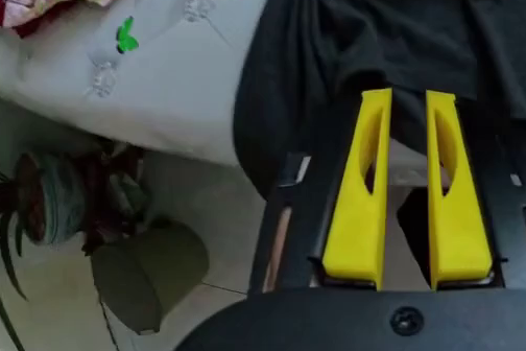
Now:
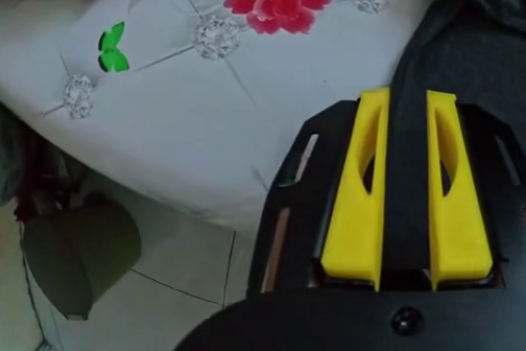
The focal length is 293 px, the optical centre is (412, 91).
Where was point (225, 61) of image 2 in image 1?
[207, 20]
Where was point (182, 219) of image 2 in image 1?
[243, 226]
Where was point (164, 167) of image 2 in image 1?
[169, 114]
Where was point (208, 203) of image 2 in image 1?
[204, 137]
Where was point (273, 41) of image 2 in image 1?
out of view
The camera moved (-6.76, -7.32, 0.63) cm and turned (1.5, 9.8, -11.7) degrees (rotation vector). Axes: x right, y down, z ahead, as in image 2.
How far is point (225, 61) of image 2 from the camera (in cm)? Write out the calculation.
In image 1: (207, 20)
Lens distortion: too large to triangulate
Depth by eye ~ 17.6 cm
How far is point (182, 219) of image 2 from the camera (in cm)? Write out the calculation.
In image 1: (243, 226)
Lens distortion: too large to triangulate
Depth by eye ~ 77.1 cm
